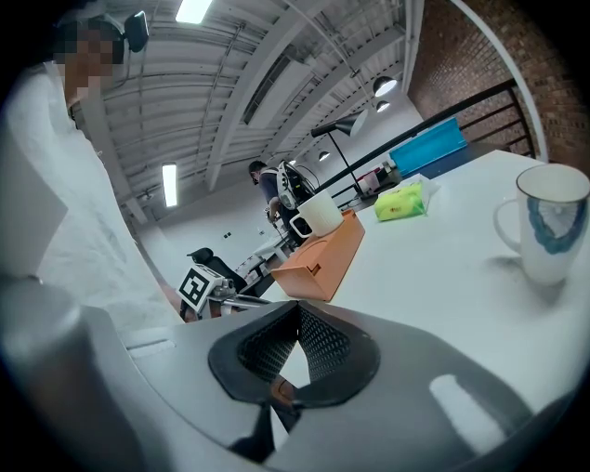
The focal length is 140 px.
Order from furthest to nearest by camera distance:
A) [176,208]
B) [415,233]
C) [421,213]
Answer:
[176,208] → [421,213] → [415,233]

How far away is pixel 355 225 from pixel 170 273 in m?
4.00

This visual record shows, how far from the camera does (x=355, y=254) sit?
0.32 meters

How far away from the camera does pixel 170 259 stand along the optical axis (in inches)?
108.84

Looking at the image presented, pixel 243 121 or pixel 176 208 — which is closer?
pixel 243 121

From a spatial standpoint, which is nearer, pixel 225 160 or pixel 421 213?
pixel 421 213

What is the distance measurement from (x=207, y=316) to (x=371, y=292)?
0.27m

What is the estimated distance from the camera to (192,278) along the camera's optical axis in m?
0.21

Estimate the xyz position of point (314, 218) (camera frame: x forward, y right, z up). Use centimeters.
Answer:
(33.1, 4.6, 4.1)

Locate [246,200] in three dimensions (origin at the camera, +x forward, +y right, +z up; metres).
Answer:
(4.333, -1.562, 1.153)

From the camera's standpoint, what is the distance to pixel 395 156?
59.1 centimetres

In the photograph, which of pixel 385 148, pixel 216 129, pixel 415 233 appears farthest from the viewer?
pixel 216 129

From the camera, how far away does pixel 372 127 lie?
12.391 feet

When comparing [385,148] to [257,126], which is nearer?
[385,148]

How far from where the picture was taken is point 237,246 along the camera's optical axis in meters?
3.82

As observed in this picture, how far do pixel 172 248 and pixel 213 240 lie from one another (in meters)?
1.08

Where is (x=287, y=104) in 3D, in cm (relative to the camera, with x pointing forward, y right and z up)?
(246.2, -17.4, 296.5)

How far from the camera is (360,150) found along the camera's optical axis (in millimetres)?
4379

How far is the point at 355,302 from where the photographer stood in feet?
0.65

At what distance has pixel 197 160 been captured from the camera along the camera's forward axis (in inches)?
100.34

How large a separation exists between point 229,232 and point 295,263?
3.98 meters

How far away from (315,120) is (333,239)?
5.13 metres

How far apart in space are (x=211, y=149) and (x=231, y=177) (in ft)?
5.23
